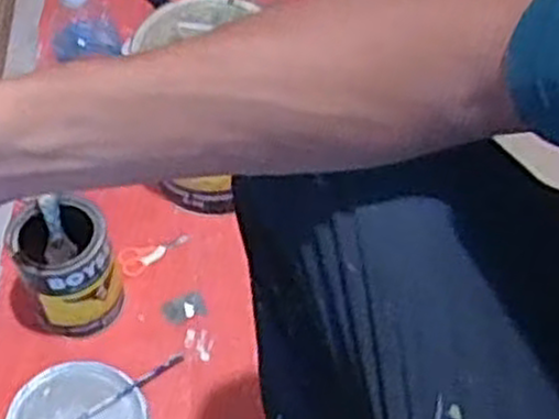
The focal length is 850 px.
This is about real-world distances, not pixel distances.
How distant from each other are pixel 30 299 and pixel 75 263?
13.2 cm

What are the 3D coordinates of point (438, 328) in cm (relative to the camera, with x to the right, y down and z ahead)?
(7.6, 5.8, 42.1)

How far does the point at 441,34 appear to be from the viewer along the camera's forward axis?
1.320 ft

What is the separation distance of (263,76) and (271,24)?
0.025 meters

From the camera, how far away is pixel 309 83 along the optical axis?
38.8cm

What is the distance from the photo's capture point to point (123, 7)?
129.8cm

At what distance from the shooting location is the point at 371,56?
395mm

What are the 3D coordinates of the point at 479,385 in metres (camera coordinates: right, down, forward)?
(0.093, 0.083, 0.411)

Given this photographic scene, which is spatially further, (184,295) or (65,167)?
(184,295)

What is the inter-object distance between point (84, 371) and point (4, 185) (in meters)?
0.562

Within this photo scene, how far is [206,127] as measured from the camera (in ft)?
1.264

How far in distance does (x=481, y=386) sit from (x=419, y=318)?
42 mm

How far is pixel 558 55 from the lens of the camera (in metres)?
0.357

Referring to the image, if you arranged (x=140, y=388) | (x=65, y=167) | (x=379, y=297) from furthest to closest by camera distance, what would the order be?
(x=140, y=388)
(x=379, y=297)
(x=65, y=167)

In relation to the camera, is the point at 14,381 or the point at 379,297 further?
the point at 14,381

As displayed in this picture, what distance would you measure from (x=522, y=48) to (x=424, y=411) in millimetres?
167

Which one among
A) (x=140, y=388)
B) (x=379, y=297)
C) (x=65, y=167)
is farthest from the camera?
(x=140, y=388)

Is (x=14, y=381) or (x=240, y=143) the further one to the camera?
(x=14, y=381)

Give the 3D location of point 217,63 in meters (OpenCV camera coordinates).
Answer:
(-0.028, -0.065, 0.382)

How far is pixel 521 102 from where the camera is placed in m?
0.367

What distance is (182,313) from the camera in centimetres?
95.3

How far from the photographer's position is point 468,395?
408mm

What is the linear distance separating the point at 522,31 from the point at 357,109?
75 mm
